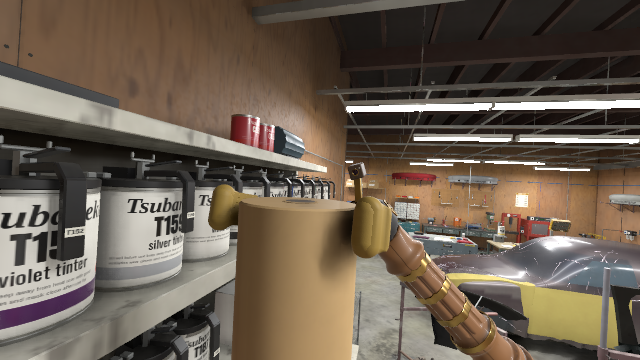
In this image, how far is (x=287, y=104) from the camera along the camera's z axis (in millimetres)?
1917

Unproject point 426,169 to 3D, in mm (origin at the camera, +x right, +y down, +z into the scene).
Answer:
(3858, -380, 9216)

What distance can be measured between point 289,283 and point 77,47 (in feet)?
2.78

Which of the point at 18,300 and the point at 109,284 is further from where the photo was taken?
the point at 109,284

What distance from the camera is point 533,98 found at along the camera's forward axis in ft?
6.78

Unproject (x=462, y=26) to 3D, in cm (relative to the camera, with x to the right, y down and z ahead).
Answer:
(189.8, -204.5, 339.0)

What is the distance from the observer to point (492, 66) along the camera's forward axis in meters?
4.41

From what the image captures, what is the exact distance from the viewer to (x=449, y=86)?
7.448ft

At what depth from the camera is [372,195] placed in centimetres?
970.2

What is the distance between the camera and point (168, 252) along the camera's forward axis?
503mm

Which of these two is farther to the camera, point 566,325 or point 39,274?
point 566,325

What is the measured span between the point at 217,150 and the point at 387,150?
30.736 ft

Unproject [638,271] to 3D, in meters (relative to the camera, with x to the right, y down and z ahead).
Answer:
(3.914, 1.124, 3.126)

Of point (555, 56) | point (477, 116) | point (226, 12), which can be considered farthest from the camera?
point (477, 116)

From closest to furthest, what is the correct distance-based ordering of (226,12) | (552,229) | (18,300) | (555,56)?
(18,300) < (226,12) < (555,56) < (552,229)

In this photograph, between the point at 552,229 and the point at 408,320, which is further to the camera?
the point at 552,229

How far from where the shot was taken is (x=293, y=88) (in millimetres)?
2013

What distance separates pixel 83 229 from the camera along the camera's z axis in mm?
327

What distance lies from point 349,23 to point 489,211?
8.13m

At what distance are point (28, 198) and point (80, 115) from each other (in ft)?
0.51

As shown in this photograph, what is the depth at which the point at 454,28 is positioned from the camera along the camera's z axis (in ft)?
11.29

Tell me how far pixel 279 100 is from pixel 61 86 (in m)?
1.43

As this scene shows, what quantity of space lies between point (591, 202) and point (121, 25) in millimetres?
11616
